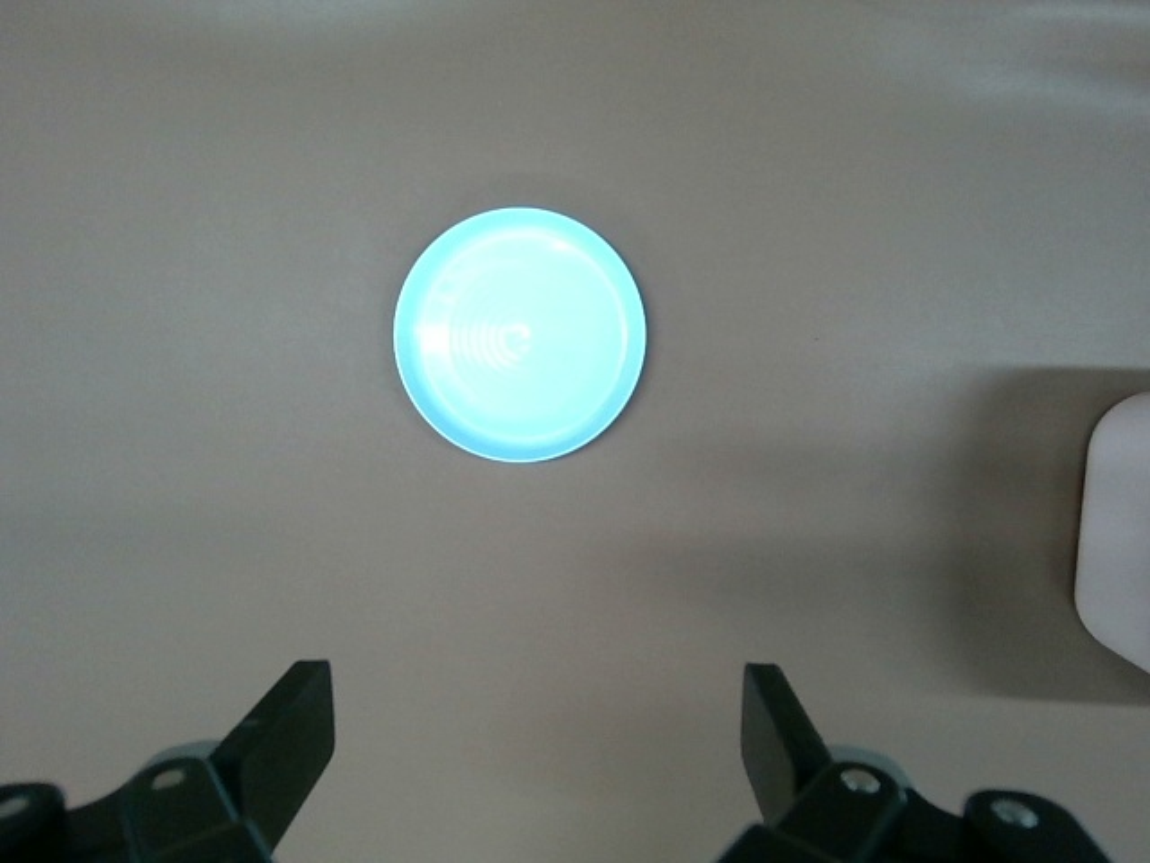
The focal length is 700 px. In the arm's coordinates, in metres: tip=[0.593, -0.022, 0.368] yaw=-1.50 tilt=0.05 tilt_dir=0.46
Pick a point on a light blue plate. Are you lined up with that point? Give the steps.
Light blue plate: pixel (521, 324)
Spot straight below the gripper: (578, 501)
Gap right in the image ≈ -0.040 m
Gap up in the image ≈ 0.135 m
Image right, in the arm's axes = (cos(yaw), sin(yaw)) = (cos(-1.50), sin(-1.50)) = (0.071, -0.997)
Image up, in the arm's axes = (-sin(yaw), cos(yaw)) = (0.997, 0.071)
Move = gap right * image right + gap up * image up = -0.040 * (0.071, -0.997) + 0.135 * (0.997, 0.071) = (0.132, 0.049) m
Goal = tip + move = (0.593, -0.022) + (0.132, 0.049) = (0.725, 0.027) m
Distance to move = sqrt(0.132^2 + 0.049^2) = 0.141 m
Lined up (within 0.02 m)? 0.141 >= 0.02, so no
